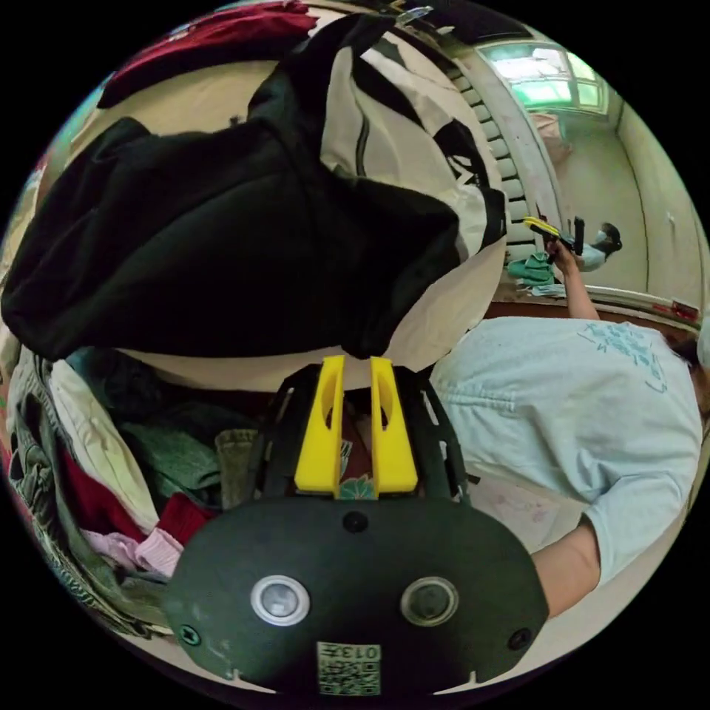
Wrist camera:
Query: Tell me the distance between the camera and the surface at x=352, y=515. Use centimeters. Return JSON.
Result: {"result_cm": 4.8}
Query: The surface at x=394, y=474 is how far from the camera, in centimeters? Return JSON.
Result: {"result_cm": 6.5}
Query: For this image, determine the depth of the surface at x=433, y=519. Use centimeters. Return JSON.
Result: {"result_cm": 4.5}
Query: How much distance lies between the surface at x=394, y=474 and the surface at x=433, y=519, point to point, in centimeters? Return JSON.
Result: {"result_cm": 2.2}
